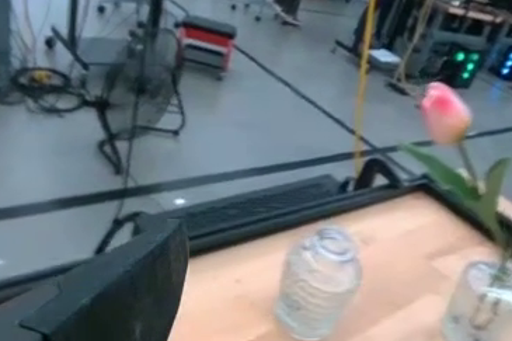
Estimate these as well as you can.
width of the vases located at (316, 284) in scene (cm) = 7
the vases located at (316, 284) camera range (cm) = 40
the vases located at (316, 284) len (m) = 0.11
